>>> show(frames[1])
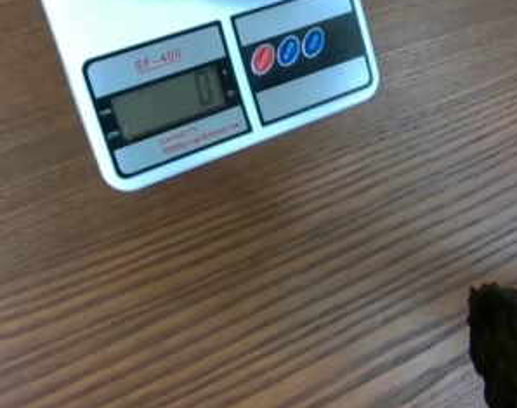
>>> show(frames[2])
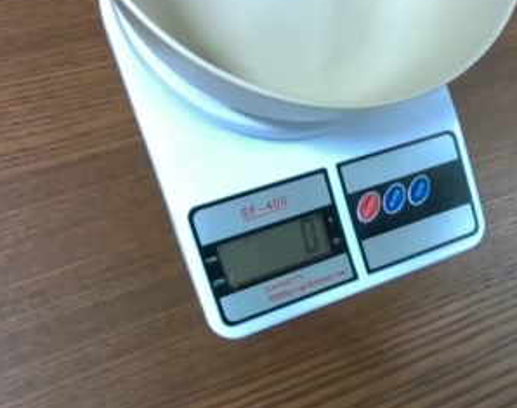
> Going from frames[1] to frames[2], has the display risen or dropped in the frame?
dropped
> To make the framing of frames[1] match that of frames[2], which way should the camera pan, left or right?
left
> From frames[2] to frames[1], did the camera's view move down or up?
down
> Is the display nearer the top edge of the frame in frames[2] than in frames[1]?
no
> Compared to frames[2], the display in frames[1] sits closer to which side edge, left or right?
left
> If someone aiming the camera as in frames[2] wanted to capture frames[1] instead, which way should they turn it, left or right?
right
